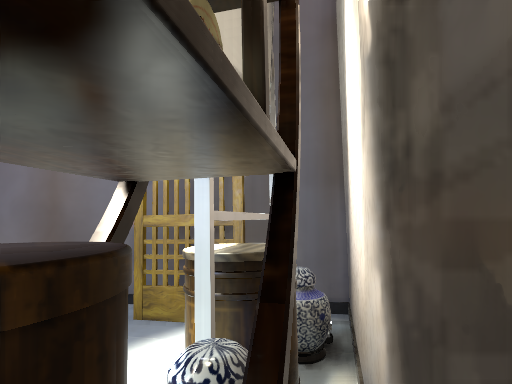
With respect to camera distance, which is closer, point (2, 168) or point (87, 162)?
point (87, 162)

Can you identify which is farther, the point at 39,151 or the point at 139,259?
the point at 139,259

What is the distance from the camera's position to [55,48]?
115 mm

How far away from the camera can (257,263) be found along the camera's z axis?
821mm

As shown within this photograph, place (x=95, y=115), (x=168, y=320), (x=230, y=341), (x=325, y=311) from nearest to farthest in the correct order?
(x=95, y=115) < (x=230, y=341) < (x=325, y=311) < (x=168, y=320)

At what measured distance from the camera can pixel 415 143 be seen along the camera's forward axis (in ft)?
0.84

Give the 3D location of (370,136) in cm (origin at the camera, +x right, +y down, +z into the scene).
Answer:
(19.9, -9.6, 54.9)

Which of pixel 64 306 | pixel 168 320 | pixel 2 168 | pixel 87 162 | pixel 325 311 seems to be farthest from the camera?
pixel 2 168

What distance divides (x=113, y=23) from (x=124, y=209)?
399 mm

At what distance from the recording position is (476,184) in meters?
0.15

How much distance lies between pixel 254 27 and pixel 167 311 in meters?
1.86

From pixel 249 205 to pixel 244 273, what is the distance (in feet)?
4.29

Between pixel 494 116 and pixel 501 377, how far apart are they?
0.11 meters

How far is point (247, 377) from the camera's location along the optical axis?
0.26 m

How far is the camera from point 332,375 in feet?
3.84

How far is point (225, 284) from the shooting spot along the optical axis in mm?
811

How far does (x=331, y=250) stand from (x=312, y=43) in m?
1.35

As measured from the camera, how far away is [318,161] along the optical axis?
202.1cm

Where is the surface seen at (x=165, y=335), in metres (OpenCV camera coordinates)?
(-0.463, 0.734, 1.618)

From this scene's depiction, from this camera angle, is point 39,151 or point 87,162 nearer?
point 39,151

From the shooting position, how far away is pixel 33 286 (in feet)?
0.39

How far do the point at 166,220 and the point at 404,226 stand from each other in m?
1.73

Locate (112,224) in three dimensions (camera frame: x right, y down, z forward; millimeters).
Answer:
(-202, 46, 445)
